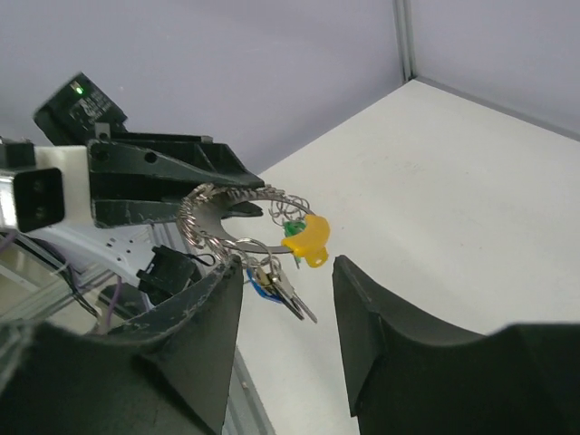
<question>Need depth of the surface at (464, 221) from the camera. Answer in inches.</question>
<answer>~23.5 inches</answer>
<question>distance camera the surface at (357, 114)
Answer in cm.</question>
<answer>~90.8 centimeters</answer>
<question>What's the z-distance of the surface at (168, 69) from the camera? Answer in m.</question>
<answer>~0.705 meters</answer>
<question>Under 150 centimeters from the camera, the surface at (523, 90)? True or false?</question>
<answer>True</answer>
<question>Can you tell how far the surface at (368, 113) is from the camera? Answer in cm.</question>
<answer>~89.5 centimeters</answer>
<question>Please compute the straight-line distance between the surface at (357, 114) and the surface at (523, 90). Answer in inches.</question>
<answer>~14.2 inches</answer>
